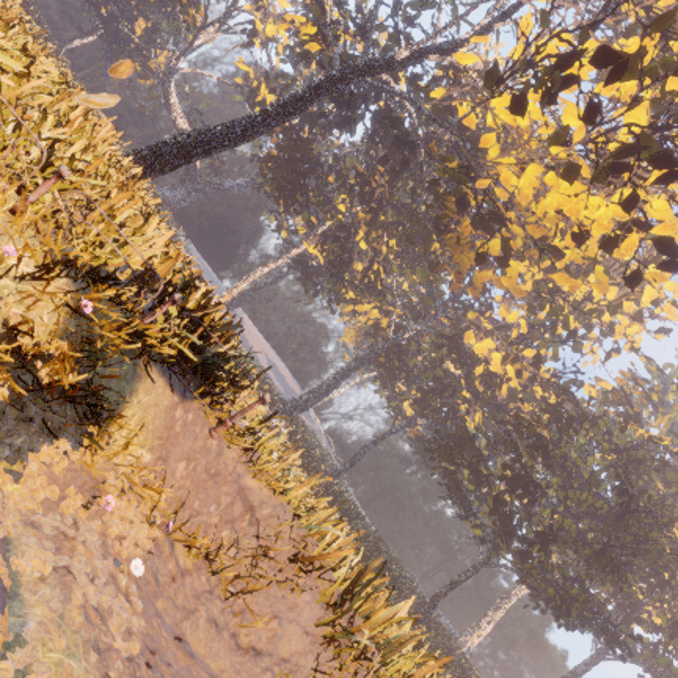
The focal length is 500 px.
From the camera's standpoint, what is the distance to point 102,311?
19.3 feet

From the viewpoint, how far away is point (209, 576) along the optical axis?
6732 mm

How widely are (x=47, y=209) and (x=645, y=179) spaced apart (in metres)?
17.2

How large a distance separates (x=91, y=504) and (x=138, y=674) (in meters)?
1.77

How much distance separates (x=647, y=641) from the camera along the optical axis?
125ft

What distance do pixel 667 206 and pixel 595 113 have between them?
406 cm

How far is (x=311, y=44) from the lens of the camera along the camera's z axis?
79.1ft

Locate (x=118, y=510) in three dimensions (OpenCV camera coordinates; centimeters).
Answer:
(-257, 198, 570)

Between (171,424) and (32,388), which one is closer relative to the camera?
(32,388)

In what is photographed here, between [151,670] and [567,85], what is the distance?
16.4 m

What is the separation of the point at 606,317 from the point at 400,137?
82.4 ft

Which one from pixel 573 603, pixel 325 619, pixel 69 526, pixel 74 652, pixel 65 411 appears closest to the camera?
pixel 74 652

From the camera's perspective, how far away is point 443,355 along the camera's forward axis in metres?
42.6

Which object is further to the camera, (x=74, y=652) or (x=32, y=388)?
(x=32, y=388)

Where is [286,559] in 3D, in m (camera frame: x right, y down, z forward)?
(-0.86, 3.47, 8.01)

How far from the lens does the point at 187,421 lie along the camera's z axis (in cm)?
714

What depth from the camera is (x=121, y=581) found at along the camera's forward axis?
4.94 meters

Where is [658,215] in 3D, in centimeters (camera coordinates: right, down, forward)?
(955, -375, 1580)

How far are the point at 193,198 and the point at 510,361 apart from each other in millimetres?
34542

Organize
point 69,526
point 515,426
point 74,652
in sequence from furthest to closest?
point 515,426 → point 69,526 → point 74,652

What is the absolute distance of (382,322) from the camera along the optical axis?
46799mm

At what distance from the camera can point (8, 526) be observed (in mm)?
4119

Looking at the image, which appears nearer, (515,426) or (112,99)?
(112,99)
